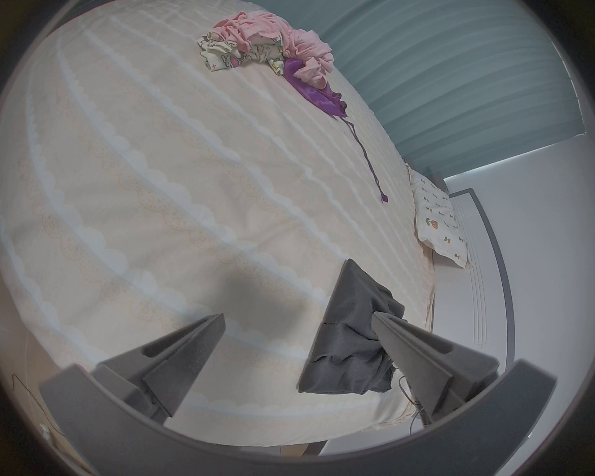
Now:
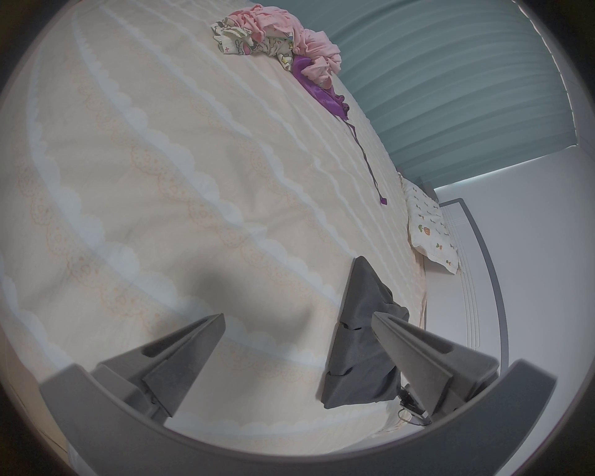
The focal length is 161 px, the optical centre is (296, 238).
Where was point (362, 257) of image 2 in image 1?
[350, 260]
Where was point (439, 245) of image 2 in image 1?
[447, 239]
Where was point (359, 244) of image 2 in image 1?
[354, 246]
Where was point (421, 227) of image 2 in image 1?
[428, 220]
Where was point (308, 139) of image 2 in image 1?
[299, 149]
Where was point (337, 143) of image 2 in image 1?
[333, 145]
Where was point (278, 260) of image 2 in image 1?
[268, 270]
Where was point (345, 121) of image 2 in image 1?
[344, 119]
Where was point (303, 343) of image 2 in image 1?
[293, 339]
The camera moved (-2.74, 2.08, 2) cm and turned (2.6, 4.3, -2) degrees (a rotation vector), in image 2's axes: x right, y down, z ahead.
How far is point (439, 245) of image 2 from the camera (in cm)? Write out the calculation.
In image 1: (447, 239)
Lens distortion: too large to triangulate
Depth ≈ 67.3 cm
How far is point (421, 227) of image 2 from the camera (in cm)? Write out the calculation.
In image 1: (428, 220)
Lens distortion: too large to triangulate
Depth ≈ 70.3 cm
